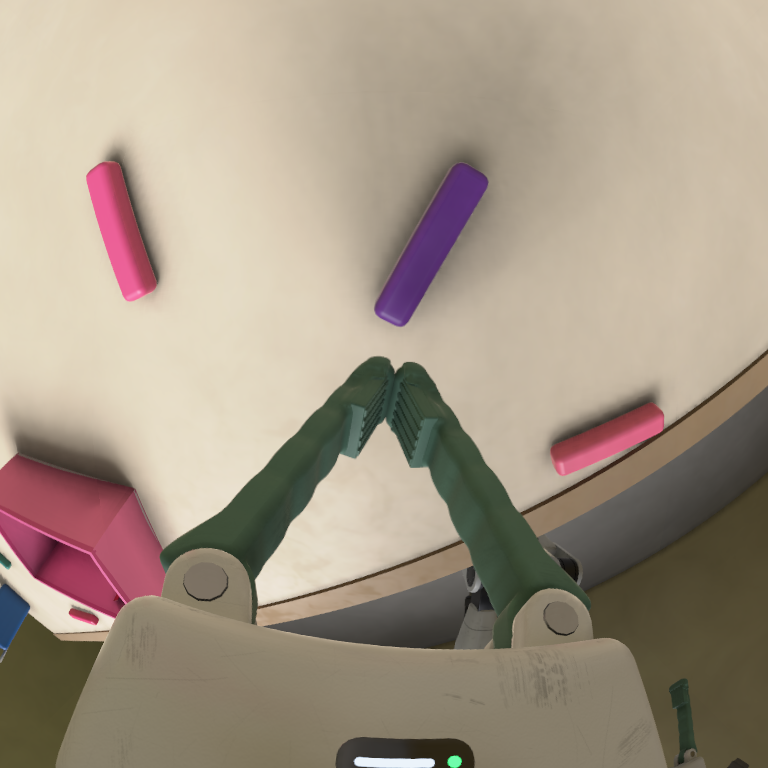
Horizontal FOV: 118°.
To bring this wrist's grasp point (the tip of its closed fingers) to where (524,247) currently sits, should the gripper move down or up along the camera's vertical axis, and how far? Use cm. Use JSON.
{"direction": "up", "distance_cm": 8.5}

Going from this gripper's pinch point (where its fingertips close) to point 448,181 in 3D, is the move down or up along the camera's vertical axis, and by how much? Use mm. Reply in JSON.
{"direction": "up", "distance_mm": 107}

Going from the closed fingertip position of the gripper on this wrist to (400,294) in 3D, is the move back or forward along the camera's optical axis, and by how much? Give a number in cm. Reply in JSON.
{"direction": "forward", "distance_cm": 2.2}

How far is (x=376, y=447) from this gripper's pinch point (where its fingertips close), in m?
0.106

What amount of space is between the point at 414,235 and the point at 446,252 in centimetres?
1.9

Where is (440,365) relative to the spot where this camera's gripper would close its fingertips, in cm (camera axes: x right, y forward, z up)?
(3.4, 6.4, 1.4)

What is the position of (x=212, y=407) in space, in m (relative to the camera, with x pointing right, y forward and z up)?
(-0.130, 0.262, -0.018)

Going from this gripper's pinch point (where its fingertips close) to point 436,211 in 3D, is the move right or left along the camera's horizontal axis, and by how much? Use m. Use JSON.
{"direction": "right", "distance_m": 0.024}

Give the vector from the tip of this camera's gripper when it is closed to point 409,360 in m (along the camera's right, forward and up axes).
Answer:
(0.013, 0.064, 0.017)

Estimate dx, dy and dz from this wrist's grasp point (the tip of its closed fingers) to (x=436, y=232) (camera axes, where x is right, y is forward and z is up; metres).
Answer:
(0.024, 0.006, 0.081)

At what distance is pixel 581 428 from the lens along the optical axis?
10.29 inches

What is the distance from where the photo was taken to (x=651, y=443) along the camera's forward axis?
0.262m

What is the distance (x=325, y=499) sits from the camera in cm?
30.0

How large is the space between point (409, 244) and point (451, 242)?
0.022m

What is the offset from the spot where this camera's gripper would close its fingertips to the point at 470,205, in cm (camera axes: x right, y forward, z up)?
(4.2, -0.1, 9.5)

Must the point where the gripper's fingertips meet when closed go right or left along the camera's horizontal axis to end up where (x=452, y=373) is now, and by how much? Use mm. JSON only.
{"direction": "right", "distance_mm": 42}

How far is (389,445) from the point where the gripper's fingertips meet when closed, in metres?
0.104

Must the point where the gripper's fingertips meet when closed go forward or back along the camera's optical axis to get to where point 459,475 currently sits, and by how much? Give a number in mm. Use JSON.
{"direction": "back", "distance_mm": 59}

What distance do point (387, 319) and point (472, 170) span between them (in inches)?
3.73

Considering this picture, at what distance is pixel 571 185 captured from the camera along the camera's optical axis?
18.3cm
